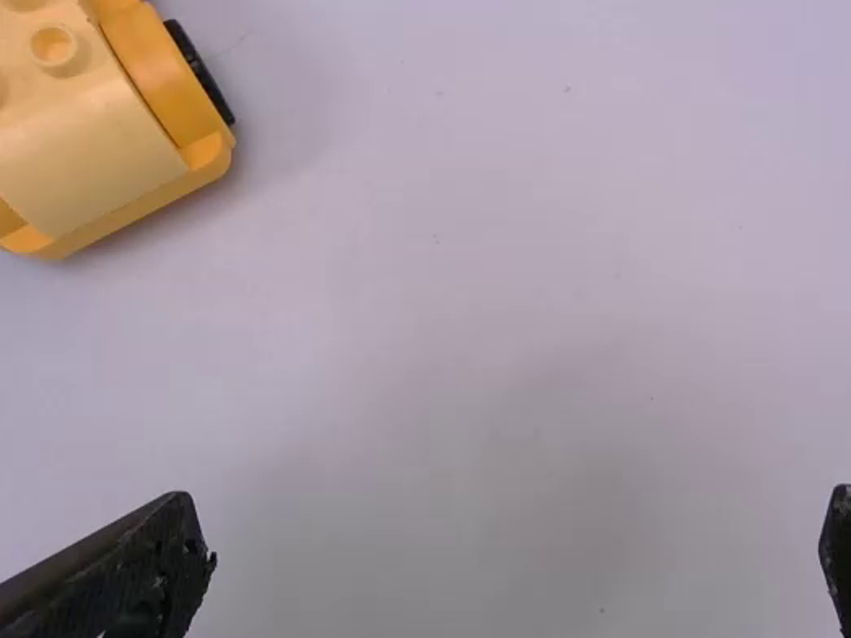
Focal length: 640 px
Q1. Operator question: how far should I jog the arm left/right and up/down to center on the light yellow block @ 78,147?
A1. left: 9cm, up: 4cm

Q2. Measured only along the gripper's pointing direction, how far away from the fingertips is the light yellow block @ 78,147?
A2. 5cm

